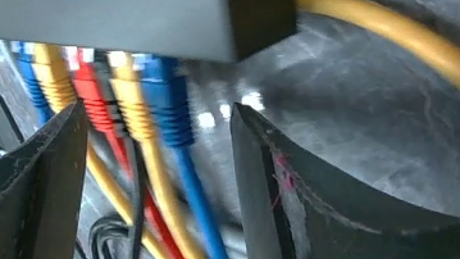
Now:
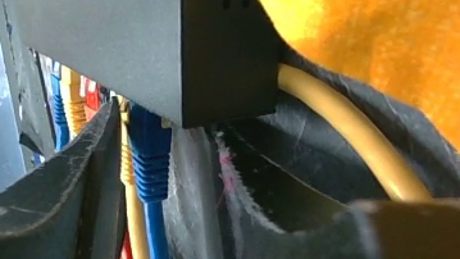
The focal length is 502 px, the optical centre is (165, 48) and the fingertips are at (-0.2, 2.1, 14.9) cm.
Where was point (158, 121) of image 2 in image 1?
[175, 71]
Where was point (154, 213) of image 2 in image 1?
[185, 159]
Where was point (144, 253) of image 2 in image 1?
[174, 204]
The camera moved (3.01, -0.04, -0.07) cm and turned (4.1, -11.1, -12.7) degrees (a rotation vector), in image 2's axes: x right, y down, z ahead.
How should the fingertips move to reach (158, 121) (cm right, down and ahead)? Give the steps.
Same point in image 1: (175, 71)
Lens distortion: small
Corrected for the turn = (175, 71) rotated by (-4.1, 11.1, 12.7) degrees = (264, 121)
Shift in x = 264 - 158 = 106 px
Pixels from centre = 264 - 165 = 99 px
Depth = (focal length * move right - pixels from centre * move ahead) / shift = (502 * 3.01 - 99 * (-0.07)) / 106 = (1511.02 - (-6.93)) / 106 = 1517.95 / 106 = 14.3 cm
Right of the camera = (x - centre x) * depth / focal length = (158 - 165) * 14.3 / 502 = -0.2 cm
Down from the camera = (y - centre y) * depth / focal length = (121 - 48) * 14.3 / 502 = 2.1 cm
From the fingertips = (right, down, depth) - fingertips = (-0.2, 2.1, 14.3) - (-0.2, 2.1, 14.9) = (0.0, 0.0, -0.6) cm
Between the fingers? yes
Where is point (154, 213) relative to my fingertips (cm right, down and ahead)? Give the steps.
Same point in image 1: (185, 159)
Lens distortion: small
Corrected for the turn = (185, 159) rotated by (-4.1, 11.1, 12.7) degrees = (255, 213)
Shift in x = 255 - 154 = 101 px
Pixels from centre = 255 - 165 = 90 px
Depth = (focal length * move right - pixels from centre * move ahead) / shift = (502 * 3.01 - 90 * (-0.07)) / 101 = (1511.02 - (-6.3)) / 101 = 1517.32 / 101 = 15.0 cm
Right of the camera = (x - centre x) * depth / focal length = (154 - 165) * 15.0 / 502 = -0.3 cm
Down from the camera = (y - centre y) * depth / focal length = (213 - 48) * 15.0 / 502 = 4.9 cm
From the fingertips = (right, down, depth) - fingertips = (-0.3, 4.9, 15.0) - (-0.2, 2.1, 14.9) = (-0.1, 2.8, 0.1) cm
Between the fingers? no
